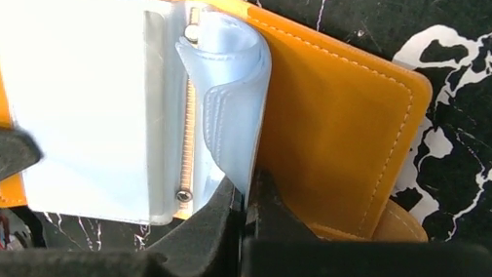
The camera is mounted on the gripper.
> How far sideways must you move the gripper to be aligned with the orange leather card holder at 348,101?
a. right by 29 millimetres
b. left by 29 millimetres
a.
